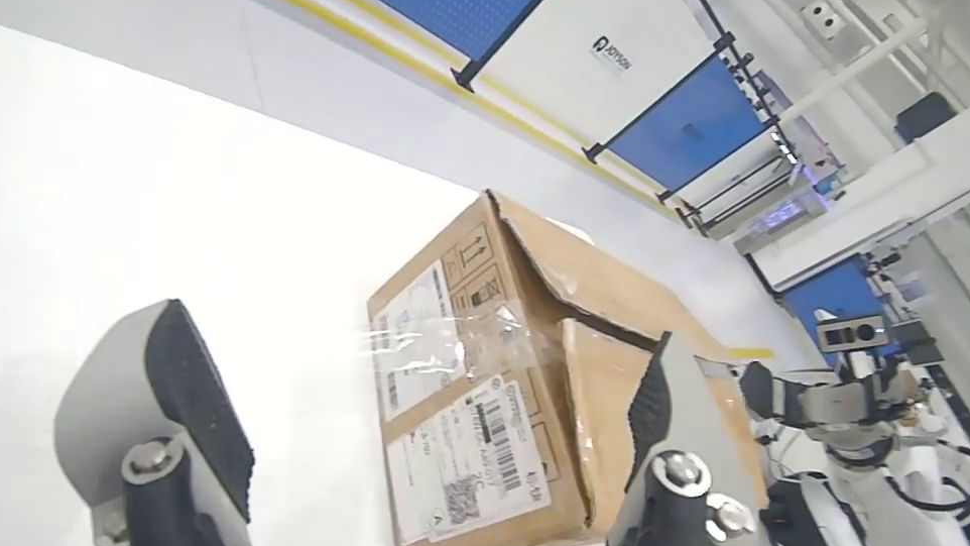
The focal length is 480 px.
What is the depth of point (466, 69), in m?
2.55
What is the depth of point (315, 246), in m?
0.45
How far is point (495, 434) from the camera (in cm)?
29.6
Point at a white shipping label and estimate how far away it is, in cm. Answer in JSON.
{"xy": [470, 467], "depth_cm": 30.5}
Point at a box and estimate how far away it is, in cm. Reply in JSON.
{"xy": [515, 341], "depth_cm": 30.2}
